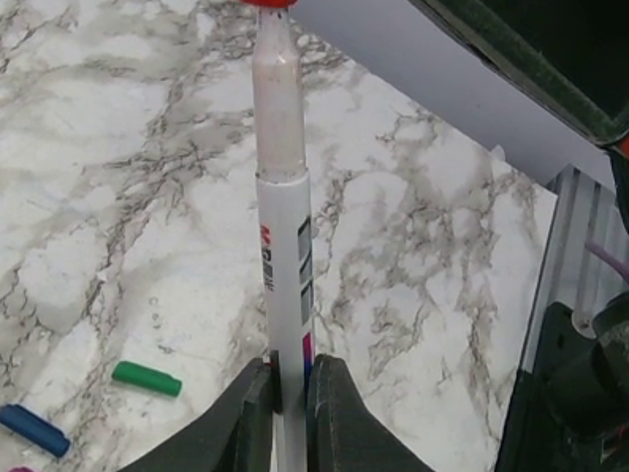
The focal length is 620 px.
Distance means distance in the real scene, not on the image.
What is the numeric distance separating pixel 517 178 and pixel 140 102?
389 millimetres

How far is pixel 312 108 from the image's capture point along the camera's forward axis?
596 mm

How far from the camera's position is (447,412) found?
17.93 inches

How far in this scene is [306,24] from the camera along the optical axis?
0.693m

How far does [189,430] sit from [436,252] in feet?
1.542

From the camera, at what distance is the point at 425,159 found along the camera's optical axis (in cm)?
62.1

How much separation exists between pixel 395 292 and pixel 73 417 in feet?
0.862

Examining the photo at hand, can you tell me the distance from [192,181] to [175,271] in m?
0.086

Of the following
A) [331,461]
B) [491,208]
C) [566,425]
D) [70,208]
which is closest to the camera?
[331,461]

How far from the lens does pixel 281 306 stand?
12.4 centimetres

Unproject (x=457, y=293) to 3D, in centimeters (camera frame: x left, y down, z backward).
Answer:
(-12.3, 5.0, -53.1)

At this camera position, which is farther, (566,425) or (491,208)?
(491,208)

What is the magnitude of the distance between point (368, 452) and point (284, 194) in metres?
0.047

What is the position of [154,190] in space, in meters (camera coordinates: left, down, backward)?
(0.119, -0.033, -0.470)

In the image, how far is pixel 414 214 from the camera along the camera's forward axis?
1.862ft

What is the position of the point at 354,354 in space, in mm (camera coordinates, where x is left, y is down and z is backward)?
(-29, 87, -453)

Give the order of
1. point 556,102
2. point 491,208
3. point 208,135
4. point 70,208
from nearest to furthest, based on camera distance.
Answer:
1. point 556,102
2. point 70,208
3. point 208,135
4. point 491,208

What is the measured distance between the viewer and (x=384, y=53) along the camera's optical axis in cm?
68.4

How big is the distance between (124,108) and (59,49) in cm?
7.3

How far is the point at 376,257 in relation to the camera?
518 mm

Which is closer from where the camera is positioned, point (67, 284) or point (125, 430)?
point (125, 430)

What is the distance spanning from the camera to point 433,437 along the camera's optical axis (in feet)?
1.434
